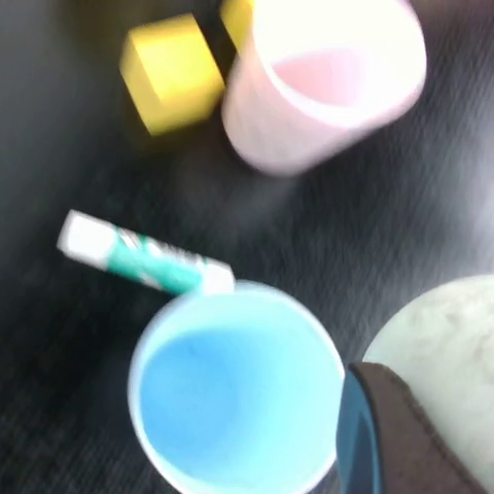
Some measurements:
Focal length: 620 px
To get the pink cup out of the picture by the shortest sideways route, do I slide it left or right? right
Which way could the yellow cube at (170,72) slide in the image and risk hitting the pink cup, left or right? right
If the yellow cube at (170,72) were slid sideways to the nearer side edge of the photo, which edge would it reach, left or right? left
